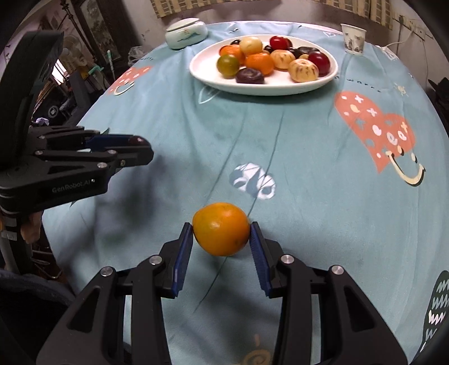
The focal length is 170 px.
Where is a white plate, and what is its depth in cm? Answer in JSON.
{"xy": [284, 85], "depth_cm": 16.6}
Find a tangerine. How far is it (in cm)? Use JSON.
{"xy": [233, 50], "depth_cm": 23.0}
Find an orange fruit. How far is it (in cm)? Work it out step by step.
Position in the image: (220, 225)
Edges: (195, 238), (248, 220)
Span in pixels = √((248 − 195)² + (238 − 220)²) = 56 px
Physical span ≈ 3.7 cm
Depth = focal length × physical span ÷ span in pixels = 170 × 3.7 ÷ 56 = 11.2 cm
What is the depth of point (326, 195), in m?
0.141
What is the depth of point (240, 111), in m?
0.207
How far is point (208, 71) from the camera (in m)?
0.260
